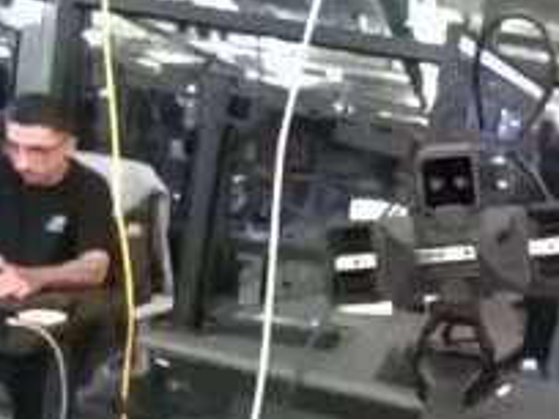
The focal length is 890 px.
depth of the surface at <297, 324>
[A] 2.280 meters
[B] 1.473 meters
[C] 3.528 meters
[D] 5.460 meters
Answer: B
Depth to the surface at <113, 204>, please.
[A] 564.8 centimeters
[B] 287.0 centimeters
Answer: B
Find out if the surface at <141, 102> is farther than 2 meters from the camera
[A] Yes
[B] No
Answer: A
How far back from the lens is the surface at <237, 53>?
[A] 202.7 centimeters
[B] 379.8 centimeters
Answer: B
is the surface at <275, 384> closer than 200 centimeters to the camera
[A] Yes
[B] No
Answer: A
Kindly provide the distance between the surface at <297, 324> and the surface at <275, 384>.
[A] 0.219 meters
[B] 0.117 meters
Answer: A
